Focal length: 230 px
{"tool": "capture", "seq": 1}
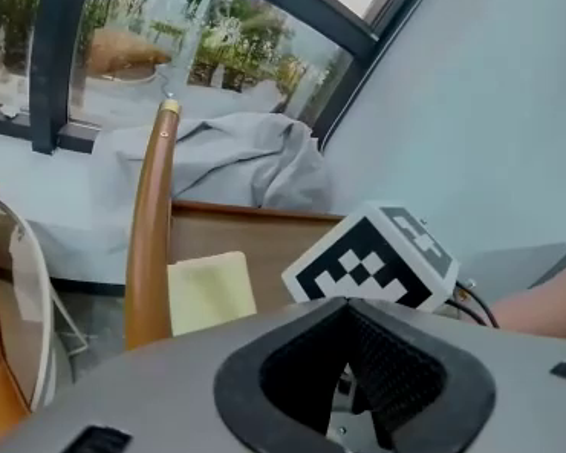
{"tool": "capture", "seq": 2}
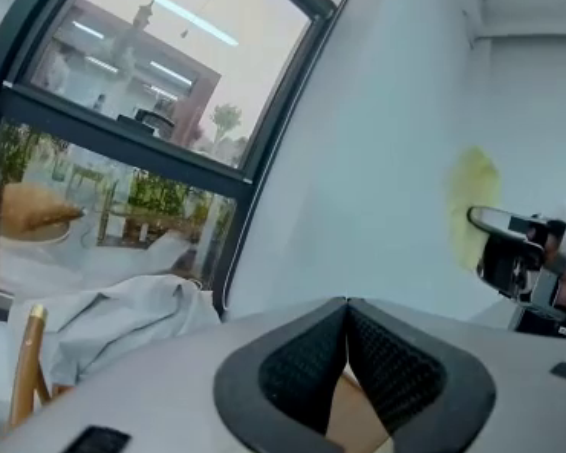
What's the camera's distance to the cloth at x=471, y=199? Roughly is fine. 0.23 metres.
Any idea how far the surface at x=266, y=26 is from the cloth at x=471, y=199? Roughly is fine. 0.89 metres.
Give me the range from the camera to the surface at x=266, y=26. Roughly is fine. 0.67 metres.
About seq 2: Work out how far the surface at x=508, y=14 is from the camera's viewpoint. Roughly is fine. 0.67 metres.
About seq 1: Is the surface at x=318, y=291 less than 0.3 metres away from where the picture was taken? Yep.
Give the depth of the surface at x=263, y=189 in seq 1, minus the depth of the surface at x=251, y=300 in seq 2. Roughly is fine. -0.15 metres.
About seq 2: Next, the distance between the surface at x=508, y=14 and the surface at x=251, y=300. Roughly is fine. 2.30 metres.
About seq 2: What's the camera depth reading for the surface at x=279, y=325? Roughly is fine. 0.09 metres.
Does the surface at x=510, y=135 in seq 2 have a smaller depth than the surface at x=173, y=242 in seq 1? Nope.
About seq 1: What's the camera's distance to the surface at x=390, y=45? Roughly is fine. 0.54 metres.
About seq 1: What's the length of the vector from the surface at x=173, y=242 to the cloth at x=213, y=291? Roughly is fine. 0.14 metres.
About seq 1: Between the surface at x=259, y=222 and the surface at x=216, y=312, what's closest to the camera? The surface at x=216, y=312.
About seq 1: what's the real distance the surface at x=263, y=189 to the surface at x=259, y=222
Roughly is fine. 0.23 metres.
